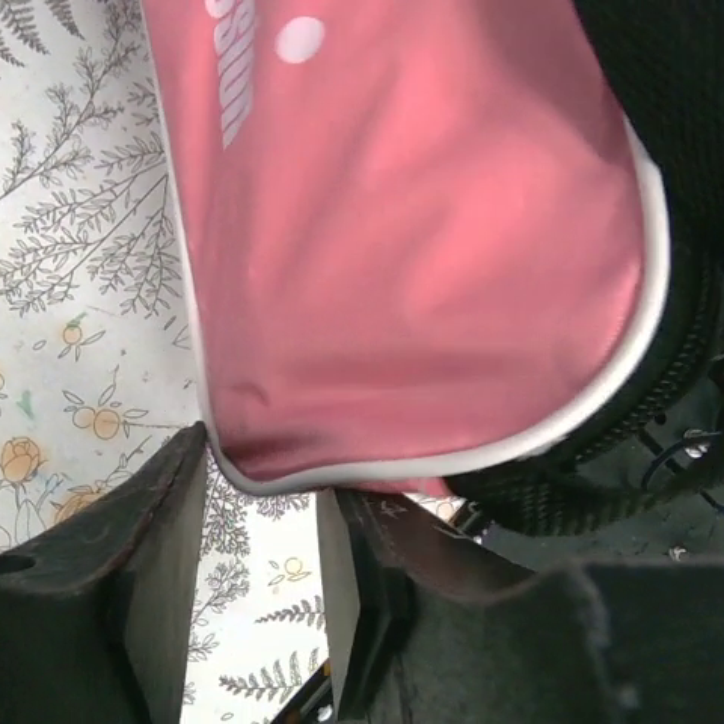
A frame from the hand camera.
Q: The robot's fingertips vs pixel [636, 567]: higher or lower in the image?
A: Higher
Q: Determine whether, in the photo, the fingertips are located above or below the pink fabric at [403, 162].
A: Below
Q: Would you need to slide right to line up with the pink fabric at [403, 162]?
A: Yes
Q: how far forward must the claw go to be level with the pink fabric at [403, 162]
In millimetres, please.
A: 19mm
